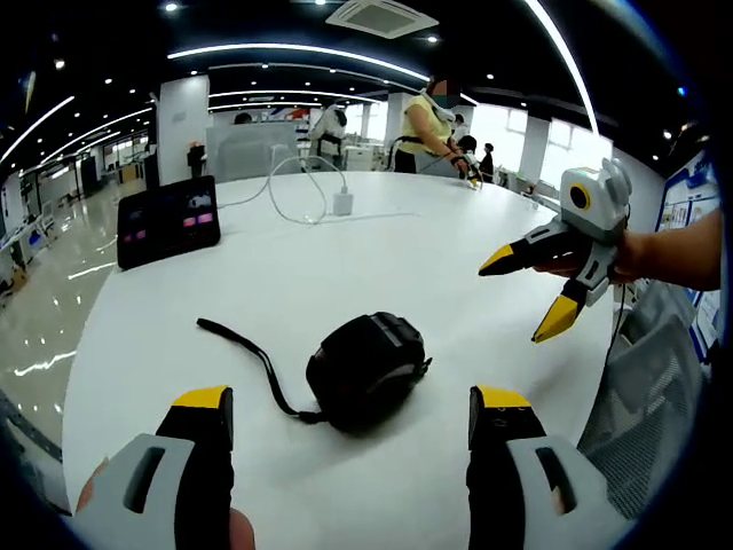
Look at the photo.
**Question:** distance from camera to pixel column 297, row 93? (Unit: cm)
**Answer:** 490.4

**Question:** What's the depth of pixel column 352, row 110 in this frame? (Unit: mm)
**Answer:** 5633

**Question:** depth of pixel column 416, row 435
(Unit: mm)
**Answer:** 170

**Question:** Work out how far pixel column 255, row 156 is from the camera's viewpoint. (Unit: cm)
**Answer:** 100.3

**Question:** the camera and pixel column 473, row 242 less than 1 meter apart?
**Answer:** yes

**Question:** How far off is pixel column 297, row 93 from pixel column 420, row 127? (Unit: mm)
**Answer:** 5797

